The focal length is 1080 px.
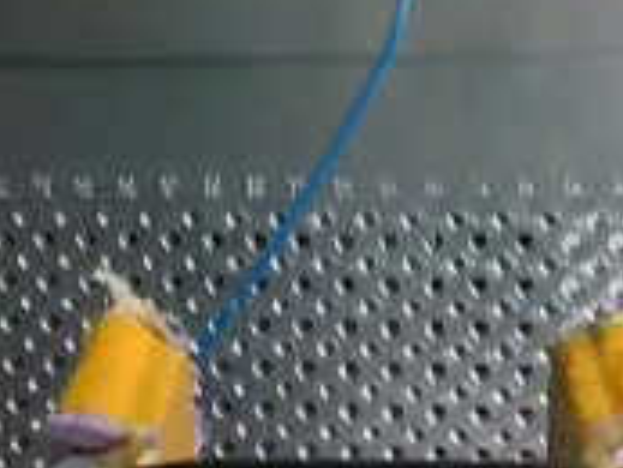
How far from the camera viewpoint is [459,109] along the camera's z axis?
45.9 cm

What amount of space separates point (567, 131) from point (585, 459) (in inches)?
14.01

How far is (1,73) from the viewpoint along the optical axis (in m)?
0.49

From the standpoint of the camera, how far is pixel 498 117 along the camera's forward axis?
457mm

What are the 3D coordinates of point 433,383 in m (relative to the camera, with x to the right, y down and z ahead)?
(0.056, 0.068, 0.492)

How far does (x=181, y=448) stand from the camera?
0.427ft

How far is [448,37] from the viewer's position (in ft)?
1.49

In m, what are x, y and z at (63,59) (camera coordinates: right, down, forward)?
(-0.110, -0.078, 0.485)

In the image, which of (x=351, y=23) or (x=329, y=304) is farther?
(x=329, y=304)

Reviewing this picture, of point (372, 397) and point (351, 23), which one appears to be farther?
point (372, 397)

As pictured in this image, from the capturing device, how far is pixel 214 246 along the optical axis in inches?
19.49

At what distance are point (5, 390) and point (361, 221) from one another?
0.630 ft

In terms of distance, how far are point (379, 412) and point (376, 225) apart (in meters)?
0.09

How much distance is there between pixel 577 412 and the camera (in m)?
0.12

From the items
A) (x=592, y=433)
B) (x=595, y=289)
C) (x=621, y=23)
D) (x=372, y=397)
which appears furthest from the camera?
(x=372, y=397)

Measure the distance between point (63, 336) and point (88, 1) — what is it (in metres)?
0.16

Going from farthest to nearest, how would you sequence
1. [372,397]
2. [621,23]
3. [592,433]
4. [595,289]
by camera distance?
1. [372,397]
2. [595,289]
3. [621,23]
4. [592,433]

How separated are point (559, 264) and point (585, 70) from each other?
0.280 ft

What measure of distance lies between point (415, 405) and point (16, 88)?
0.755 feet

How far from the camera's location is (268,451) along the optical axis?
0.52 metres

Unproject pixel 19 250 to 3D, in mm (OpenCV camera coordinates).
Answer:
(-135, 7, 509)

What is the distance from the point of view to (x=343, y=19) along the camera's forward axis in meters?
0.46

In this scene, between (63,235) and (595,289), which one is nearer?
(595,289)
